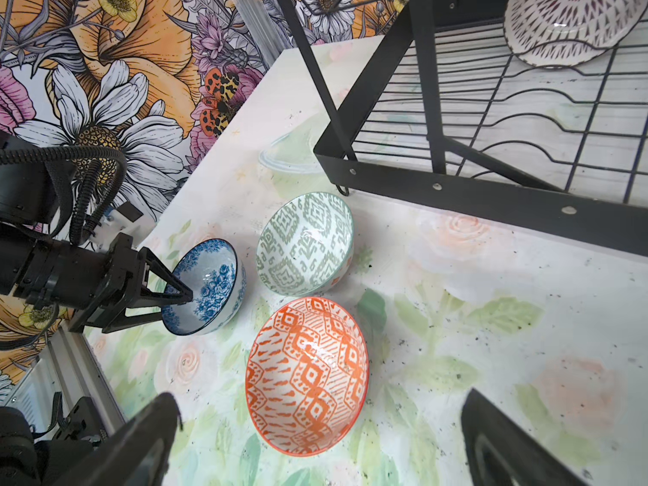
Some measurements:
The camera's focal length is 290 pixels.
Prompt: Which side edge of the frame is the dish rack at (493, 199) farthest from: right or left? Return JSON.
Response: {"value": "left"}

Prompt: If the robot kept only the right half of the image, would the blue floral bowl at (212, 283) still be visible? Return JSON.
Response: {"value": "no"}

